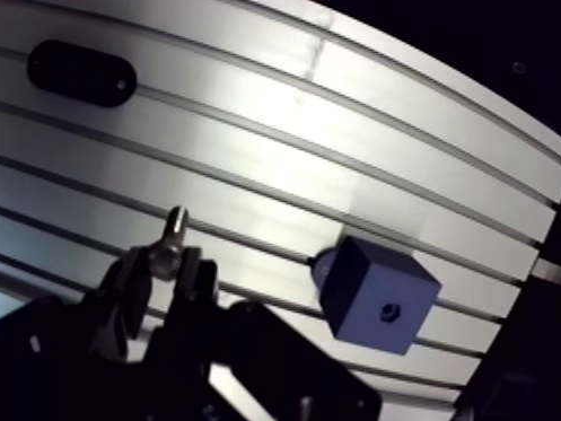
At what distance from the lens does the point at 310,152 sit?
0.383 metres

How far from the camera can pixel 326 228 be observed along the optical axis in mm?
402

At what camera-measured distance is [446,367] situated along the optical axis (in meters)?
0.468

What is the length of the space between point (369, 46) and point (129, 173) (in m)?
0.242

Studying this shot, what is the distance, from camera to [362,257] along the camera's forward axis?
1.174ft

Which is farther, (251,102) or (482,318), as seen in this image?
(482,318)

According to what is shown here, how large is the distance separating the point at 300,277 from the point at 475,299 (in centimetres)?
20.9

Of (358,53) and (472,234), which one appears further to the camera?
(472,234)

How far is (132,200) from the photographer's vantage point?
14.89 inches

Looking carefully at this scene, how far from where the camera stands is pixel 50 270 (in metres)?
0.379

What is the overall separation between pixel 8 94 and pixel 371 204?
356mm

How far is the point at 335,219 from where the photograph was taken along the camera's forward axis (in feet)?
1.336

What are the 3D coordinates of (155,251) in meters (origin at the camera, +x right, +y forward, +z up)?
(-0.050, 0.167, -0.016)

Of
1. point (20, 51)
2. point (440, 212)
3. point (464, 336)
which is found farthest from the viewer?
point (464, 336)

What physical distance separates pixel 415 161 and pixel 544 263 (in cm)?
162.0

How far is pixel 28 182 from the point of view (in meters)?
0.354

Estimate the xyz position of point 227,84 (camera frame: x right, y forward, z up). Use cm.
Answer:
(-4.4, 35.6, 10.8)

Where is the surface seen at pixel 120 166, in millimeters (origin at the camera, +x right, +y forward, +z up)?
(-141, 363, 40)

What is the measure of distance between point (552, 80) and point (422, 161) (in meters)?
0.730

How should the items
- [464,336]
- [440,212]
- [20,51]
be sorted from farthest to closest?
[464,336]
[440,212]
[20,51]

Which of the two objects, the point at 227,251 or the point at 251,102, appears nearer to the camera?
the point at 251,102

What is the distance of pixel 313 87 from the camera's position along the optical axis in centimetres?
37.3

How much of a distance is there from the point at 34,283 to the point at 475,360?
511mm
